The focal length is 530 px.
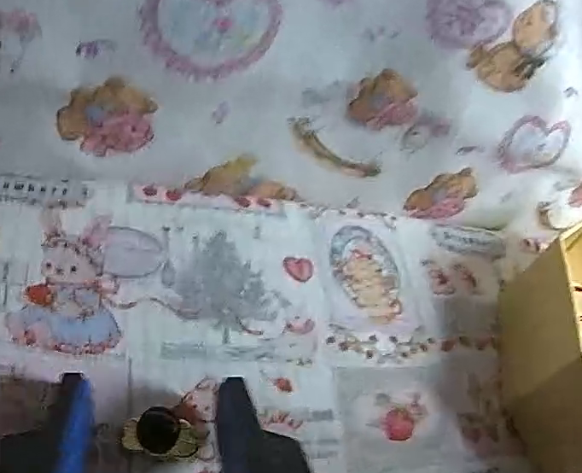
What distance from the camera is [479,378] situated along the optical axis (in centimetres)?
17.2

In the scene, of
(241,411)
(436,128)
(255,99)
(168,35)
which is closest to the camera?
(241,411)

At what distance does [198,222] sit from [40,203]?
0.164 feet

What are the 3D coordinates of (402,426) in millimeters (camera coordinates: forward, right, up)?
(150, 36, -56)

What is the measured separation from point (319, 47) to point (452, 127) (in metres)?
0.060

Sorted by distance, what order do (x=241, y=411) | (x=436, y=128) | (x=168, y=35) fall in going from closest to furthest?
(x=241, y=411)
(x=168, y=35)
(x=436, y=128)

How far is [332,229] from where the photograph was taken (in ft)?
0.611

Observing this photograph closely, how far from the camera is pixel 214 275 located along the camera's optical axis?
15.5 centimetres

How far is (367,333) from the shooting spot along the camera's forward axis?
166mm

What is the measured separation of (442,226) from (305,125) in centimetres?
8.2

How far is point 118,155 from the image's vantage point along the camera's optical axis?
155mm

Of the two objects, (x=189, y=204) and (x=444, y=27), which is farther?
(x=189, y=204)

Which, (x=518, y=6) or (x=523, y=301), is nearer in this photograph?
(x=518, y=6)

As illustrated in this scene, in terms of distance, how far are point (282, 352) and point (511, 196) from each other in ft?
0.423

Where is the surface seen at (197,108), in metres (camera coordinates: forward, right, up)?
(0.148, -0.026, 0.038)

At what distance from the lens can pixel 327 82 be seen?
0.495 ft

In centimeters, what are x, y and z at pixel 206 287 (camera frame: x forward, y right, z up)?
(15.2, -2.5, -1.5)

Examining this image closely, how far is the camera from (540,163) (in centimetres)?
19.8

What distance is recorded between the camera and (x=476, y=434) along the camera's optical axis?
158 millimetres

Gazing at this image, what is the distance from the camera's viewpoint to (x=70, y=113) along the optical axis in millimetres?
137

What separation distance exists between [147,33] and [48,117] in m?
0.040

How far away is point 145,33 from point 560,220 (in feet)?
0.686

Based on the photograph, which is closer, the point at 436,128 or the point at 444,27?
the point at 444,27
